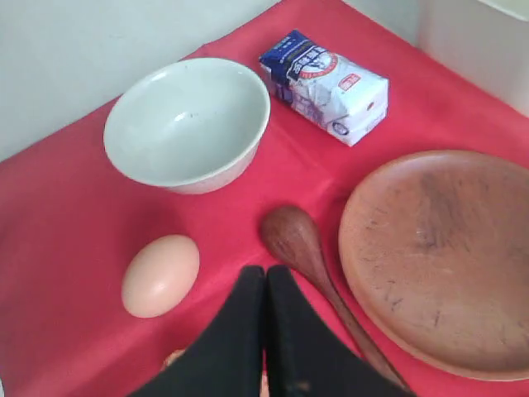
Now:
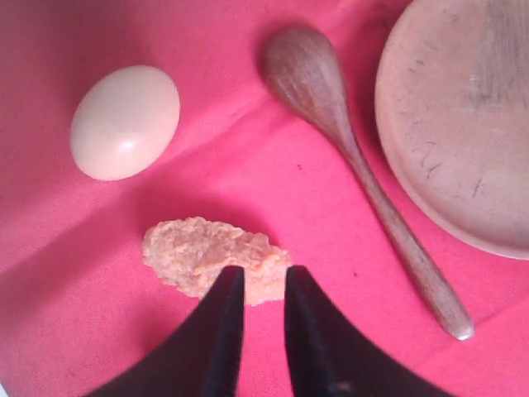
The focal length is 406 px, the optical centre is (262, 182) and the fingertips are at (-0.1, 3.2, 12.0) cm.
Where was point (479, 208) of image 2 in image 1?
[443, 335]
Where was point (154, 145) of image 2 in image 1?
[178, 287]
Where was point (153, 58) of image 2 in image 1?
[187, 233]
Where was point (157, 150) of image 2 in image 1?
[181, 292]
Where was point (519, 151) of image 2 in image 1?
[470, 286]
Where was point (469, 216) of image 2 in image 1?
[435, 343]
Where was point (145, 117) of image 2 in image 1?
[173, 267]
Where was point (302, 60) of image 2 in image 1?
[285, 225]
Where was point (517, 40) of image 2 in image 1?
[450, 204]
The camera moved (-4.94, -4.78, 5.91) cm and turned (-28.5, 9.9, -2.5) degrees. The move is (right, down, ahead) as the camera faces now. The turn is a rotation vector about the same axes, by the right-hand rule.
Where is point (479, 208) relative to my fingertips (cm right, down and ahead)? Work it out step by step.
In image 1: (443, 335)
Lens distortion: small
With the camera's turn undone = (443, 335) rotated by (28.5, -9.9, 2.5) degrees = (354, 129)
Shift in x = 354 − 479 = -125 px
Pixels from centre = 354 − 262 = 92 px
Depth = (focal length × move right − pixels from centre × move ahead) / shift = (406 × (-4.94) − 92 × 5.91) / (-125) = (-2005.64 − 543.72) / (-125) = -2549.36 / (-125) = 20.4 cm
Right of the camera = (x − centre x) × depth / focal length = (479 − 262) × 20.4 / 406 = 10.9 cm
Down from the camera = (y − centre y) × depth / focal length = (208 − 182) × 20.4 / 406 = 1.3 cm
Offset = (right, down, depth) − fingertips = (10.9, 1.3, 20.4) − (-0.1, 3.2, 12.0) = (11.0, -1.9, 8.4) cm
Between the fingers? no
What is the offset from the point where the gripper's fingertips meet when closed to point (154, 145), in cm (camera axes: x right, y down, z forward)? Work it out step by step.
In image 1: (178, 287)
Lens distortion: small
With the camera's turn undone = (178, 287) rotated by (28.5, -9.9, 2.5) degrees = (100, 75)
Shift in y = 75 − 145 = -70 px
Pixels from centre = 75 − 182 = -107 px
Depth = (focal length × move down − pixels from centre × move ahead) / shift = (406 × (-4.78) − (-107) × 5.91) / (-70) = (-1940.68 − (-632.37)) / (-70) = -1308.31 / (-70) = 18.7 cm
Right of the camera = (x − centre x) × depth / focal length = (154 − 262) × 18.7 / 406 = -5.0 cm
Down from the camera = (y − centre y) × depth / focal length = (145 − 182) × 18.7 / 406 = -1.7 cm
Offset = (right, down, depth) − fingertips = (-5.0, -1.7, 18.7) − (-0.1, 3.2, 12.0) = (-4.9, -4.9, 6.7) cm
Between the fingers? no
